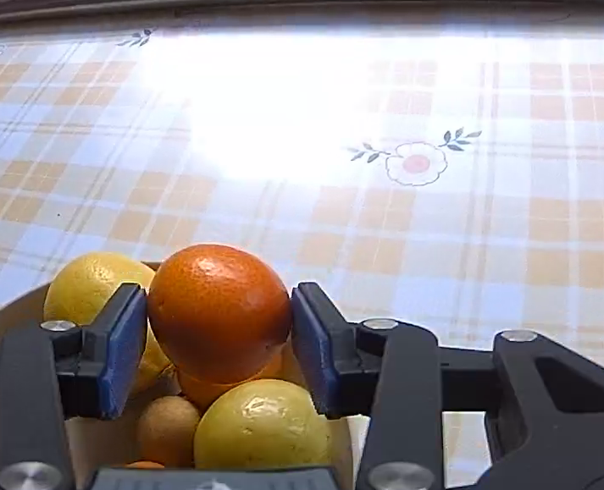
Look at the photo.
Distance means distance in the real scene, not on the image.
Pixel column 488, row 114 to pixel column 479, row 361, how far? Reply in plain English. The real-world distance between pixel column 488, row 114 and pixel column 479, row 361 is approximately 259 mm.
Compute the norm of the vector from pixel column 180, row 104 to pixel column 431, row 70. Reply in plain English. The 3D distance between pixel column 180, row 104 and pixel column 431, row 70 comes to 158 mm.
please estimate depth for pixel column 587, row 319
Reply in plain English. Pixel column 587, row 319 sits 247 mm from the camera.
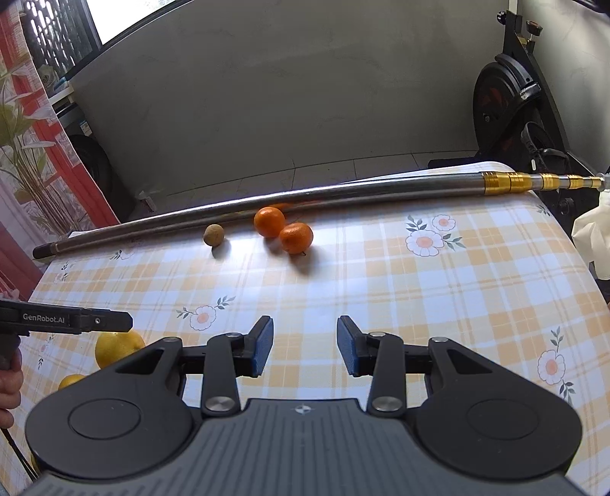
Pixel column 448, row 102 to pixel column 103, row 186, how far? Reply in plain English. The real-world distance between pixel column 448, row 102 and pixel column 103, row 186 is approximately 1831 mm.
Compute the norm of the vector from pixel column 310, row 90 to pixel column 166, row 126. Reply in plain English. The 3D distance between pixel column 310, row 90 and pixel column 166, row 126 comes to 764 mm.
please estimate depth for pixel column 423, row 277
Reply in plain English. Pixel column 423, row 277 sits 247 mm from the camera.
